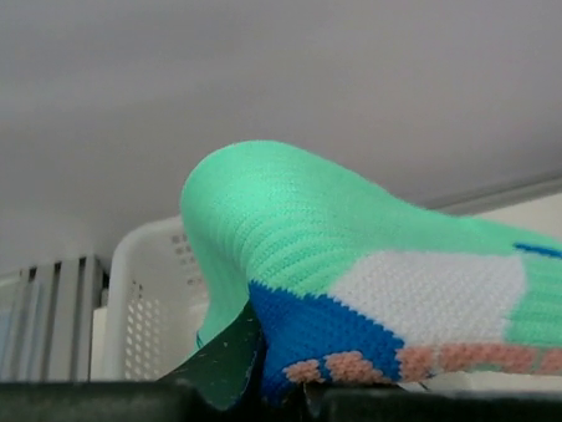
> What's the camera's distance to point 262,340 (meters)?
about 0.099 meters
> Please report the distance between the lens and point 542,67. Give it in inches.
about 21.1 inches
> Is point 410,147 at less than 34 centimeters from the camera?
no
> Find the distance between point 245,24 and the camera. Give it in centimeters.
about 44.1 centimeters
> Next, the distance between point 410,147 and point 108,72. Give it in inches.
about 13.5 inches
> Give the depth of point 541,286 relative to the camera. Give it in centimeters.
about 9.7 centimeters
